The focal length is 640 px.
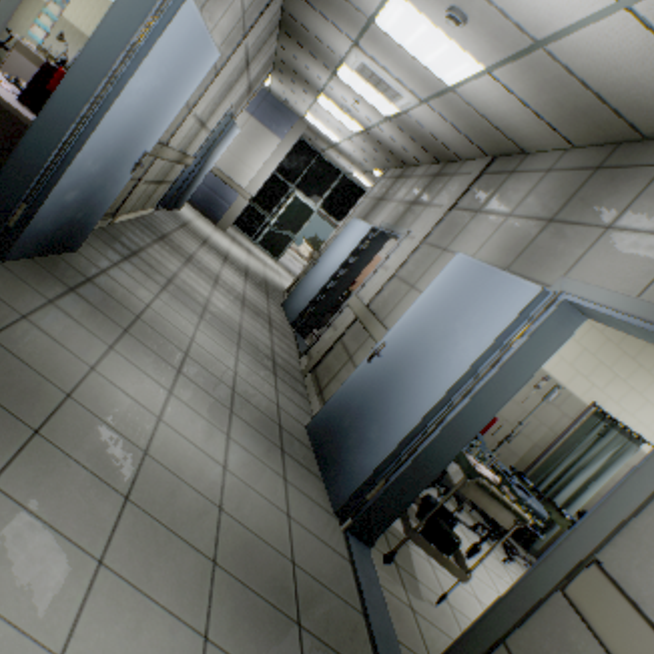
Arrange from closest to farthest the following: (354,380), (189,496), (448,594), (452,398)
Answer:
(189,496)
(452,398)
(448,594)
(354,380)

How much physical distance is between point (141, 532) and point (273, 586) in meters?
0.80

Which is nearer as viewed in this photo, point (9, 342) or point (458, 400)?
point (9, 342)

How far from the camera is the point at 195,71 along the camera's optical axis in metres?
4.78

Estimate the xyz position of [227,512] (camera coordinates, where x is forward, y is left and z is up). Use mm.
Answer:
(3407, 549, -994)

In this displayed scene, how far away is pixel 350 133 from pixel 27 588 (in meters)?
11.7

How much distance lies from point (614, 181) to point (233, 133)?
8.70 meters

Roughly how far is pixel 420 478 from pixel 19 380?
265 cm

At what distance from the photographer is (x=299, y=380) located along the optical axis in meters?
7.55

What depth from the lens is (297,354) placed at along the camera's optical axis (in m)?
8.89

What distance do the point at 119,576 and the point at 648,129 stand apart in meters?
4.26

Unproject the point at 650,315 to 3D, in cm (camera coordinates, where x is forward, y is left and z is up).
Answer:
(340, -152, 6)

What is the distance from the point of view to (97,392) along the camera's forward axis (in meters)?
3.43

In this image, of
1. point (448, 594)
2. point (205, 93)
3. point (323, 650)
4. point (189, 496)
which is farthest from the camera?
point (205, 93)

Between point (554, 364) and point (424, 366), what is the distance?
3.85 meters

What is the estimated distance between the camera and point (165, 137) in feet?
22.2

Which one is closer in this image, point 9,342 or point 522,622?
point 522,622

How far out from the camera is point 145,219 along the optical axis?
30.5 feet

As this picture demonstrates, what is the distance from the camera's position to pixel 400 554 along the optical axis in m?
4.92

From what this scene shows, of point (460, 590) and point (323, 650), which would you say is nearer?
point (323, 650)

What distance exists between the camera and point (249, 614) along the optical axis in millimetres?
2768

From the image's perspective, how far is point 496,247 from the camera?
5693 mm

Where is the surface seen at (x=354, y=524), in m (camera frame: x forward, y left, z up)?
(4.42, -0.15, -1.33)
